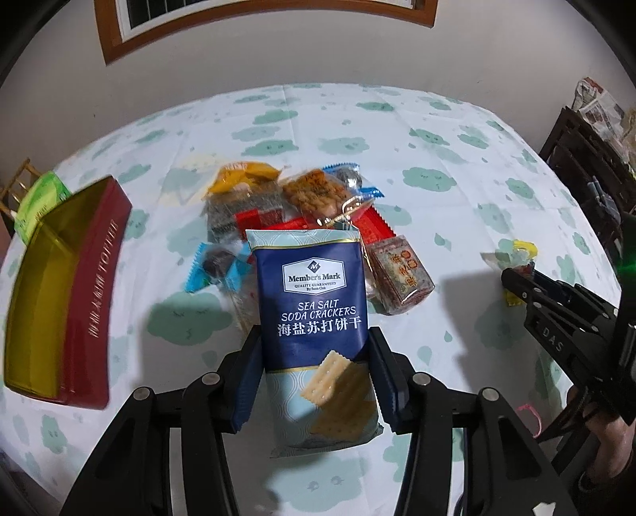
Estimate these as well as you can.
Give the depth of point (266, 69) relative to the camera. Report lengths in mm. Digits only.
798
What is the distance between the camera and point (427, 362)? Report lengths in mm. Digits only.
151
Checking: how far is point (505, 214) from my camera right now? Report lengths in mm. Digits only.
230
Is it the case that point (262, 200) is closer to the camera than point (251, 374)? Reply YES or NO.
NO
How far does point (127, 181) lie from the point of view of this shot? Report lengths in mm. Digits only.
252
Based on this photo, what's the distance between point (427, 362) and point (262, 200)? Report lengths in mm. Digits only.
175
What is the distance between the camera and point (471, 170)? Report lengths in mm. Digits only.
269
